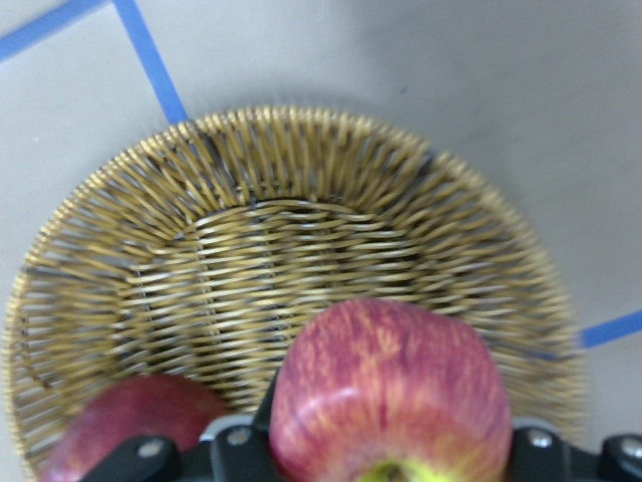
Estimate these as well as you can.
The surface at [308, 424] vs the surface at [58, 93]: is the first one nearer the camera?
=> yes
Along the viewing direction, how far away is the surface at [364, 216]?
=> around 220 mm
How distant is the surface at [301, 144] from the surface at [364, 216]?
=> around 47 mm
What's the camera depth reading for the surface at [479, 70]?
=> around 214 mm
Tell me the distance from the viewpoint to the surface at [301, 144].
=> around 196 mm
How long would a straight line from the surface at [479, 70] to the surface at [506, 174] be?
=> around 49 mm
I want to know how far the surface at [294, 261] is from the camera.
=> around 230 mm
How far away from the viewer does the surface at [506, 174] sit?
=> around 221 mm
